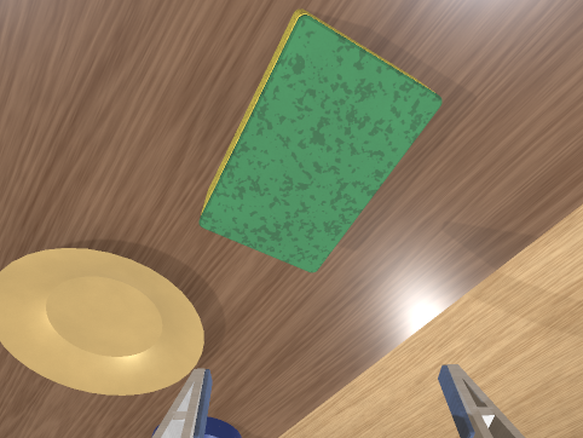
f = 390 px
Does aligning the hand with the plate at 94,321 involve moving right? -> Nope
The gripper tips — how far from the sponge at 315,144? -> About 0.108 m
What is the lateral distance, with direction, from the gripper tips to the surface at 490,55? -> Right: 0.093 m
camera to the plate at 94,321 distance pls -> About 0.292 m
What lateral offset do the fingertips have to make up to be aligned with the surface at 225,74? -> Left: 0.040 m
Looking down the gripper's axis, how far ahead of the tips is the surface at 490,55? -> About 0.145 m
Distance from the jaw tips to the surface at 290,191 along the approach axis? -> About 0.105 m
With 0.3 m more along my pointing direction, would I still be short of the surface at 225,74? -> Nope
